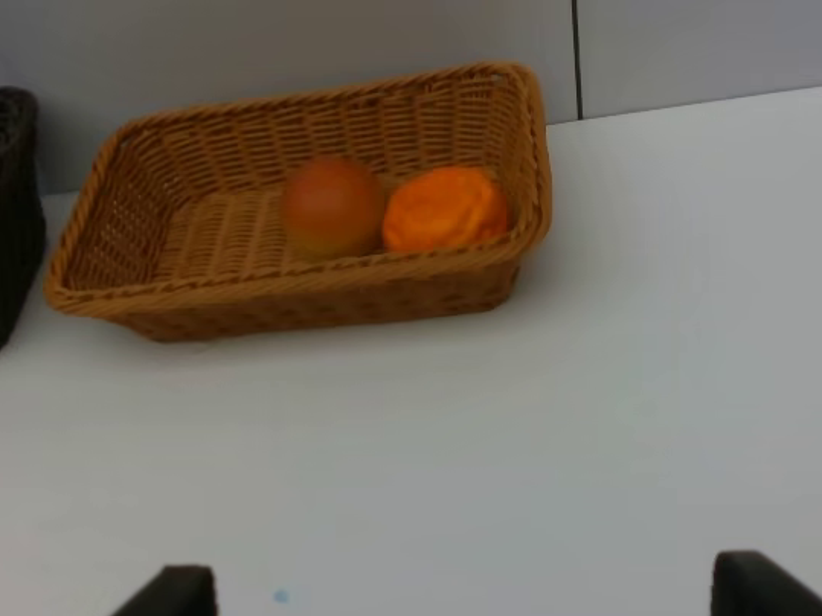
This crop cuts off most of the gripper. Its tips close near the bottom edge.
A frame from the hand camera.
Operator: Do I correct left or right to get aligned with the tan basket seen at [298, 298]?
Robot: Left
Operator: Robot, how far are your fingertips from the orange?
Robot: 41.4 cm
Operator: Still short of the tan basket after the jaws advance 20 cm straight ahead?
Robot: Yes
